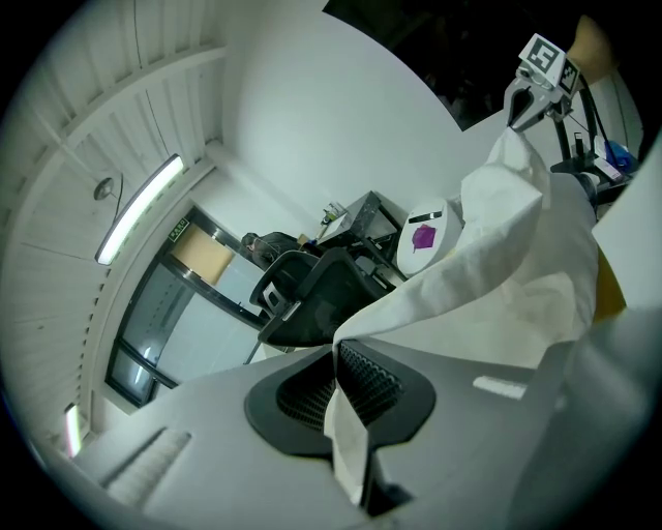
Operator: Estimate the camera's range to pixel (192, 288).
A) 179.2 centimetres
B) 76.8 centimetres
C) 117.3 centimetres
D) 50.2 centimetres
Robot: A
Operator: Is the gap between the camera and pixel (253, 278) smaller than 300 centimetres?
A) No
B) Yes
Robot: B
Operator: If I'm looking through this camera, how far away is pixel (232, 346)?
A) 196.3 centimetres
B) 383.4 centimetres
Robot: A
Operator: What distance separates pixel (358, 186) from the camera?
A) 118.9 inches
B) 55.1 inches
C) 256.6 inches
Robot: B
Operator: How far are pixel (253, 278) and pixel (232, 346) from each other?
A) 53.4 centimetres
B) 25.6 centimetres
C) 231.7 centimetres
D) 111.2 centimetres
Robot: D
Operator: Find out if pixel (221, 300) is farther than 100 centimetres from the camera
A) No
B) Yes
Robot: B
